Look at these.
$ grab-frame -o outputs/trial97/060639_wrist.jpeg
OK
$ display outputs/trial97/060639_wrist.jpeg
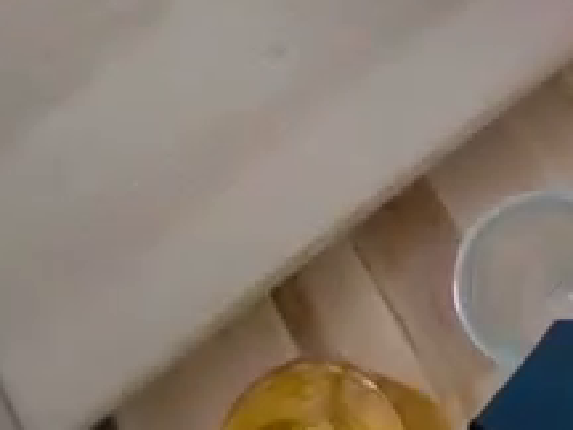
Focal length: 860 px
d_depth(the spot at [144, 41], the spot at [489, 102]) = 7.4 centimetres.
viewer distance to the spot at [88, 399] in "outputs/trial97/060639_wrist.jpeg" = 37.7 centimetres.
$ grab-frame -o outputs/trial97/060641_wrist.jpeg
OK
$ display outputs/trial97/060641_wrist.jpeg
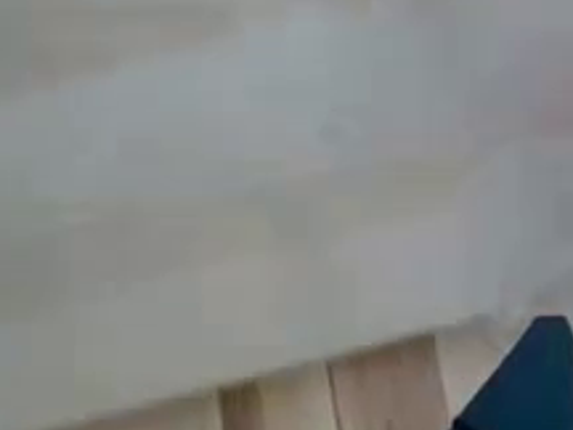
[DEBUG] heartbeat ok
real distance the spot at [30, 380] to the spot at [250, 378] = 7.7 centimetres.
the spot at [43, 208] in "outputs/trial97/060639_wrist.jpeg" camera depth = 40.7 centimetres.
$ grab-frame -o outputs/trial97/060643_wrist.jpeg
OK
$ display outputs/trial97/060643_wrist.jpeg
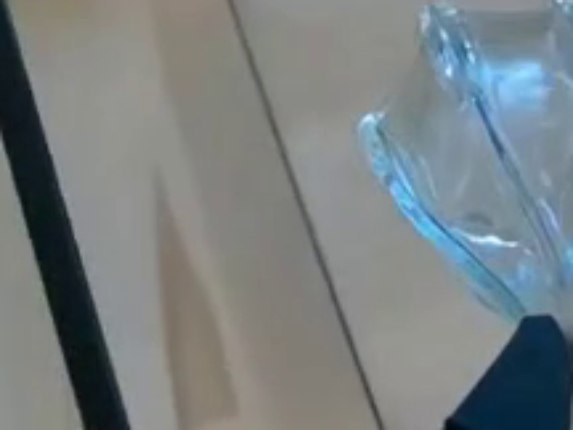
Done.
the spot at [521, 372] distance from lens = 8.4 centimetres.
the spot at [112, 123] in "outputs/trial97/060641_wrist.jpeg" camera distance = 34.5 centimetres.
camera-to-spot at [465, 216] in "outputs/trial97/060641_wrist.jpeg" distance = 30.3 centimetres.
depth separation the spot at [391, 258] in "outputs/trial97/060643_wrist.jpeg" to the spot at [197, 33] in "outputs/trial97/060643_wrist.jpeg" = 10.5 centimetres.
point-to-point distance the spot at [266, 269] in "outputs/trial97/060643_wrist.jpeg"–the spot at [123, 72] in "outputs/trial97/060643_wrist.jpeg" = 12.2 centimetres.
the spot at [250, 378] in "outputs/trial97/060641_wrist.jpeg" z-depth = 31.2 centimetres.
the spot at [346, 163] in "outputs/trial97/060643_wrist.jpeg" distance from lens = 33.1 centimetres.
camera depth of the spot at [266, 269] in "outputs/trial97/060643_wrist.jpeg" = 39.4 centimetres.
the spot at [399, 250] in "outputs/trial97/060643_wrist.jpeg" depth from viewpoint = 31.8 centimetres.
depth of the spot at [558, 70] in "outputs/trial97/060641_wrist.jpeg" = 30.5 centimetres.
